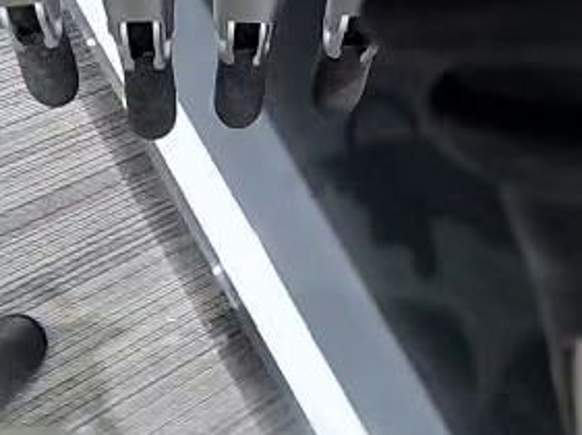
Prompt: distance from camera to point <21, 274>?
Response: 20.7 in

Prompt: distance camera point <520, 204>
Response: 2.8 in

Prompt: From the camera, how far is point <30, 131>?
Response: 21.6 in

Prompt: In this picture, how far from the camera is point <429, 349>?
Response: 19.5 in

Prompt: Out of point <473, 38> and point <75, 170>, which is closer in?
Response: Point <473, 38>

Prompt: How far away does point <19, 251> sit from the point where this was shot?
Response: 20.8 in

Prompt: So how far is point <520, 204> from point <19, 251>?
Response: 20.7 in

